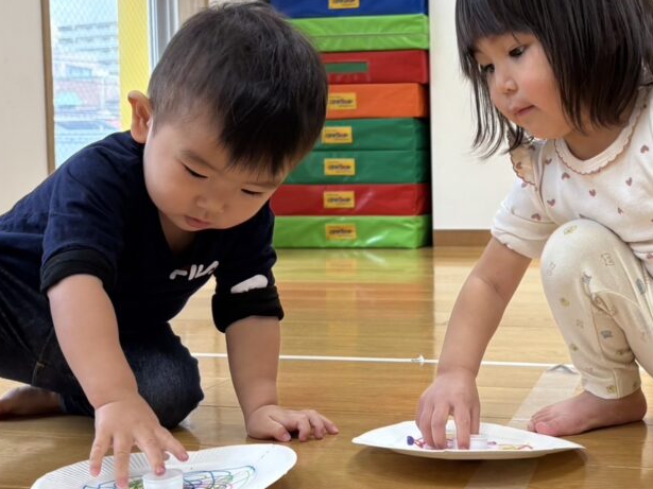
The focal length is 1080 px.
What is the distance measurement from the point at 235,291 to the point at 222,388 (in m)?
0.26

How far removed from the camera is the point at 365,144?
3456 millimetres

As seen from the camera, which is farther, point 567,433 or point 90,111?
point 90,111

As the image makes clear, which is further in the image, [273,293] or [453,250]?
[453,250]

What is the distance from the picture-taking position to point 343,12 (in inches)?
136

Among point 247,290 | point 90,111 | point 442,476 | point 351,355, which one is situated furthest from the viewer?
point 90,111

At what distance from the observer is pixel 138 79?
320 centimetres

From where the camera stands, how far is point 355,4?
3423 mm

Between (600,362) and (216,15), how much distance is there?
1.65 ft

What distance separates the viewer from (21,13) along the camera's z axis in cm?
237

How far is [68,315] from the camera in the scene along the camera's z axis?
88 cm

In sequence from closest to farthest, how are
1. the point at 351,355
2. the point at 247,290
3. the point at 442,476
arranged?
the point at 442,476
the point at 247,290
the point at 351,355

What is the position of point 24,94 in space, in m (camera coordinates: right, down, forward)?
(-0.67, -0.33, 2.38)

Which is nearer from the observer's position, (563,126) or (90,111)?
(563,126)

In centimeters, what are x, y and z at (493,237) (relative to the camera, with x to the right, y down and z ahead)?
(17, -1, 112)

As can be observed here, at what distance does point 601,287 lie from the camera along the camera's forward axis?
3.29 ft

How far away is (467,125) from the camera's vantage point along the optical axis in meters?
3.41

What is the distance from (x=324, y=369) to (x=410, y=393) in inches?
7.3

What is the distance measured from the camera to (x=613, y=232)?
1022 mm

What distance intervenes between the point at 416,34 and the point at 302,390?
7.42 ft

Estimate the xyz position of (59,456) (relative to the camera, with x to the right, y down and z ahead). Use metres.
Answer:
(-0.25, 0.20, 1.02)

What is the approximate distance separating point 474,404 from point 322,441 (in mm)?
162

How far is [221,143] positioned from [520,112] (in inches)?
10.6
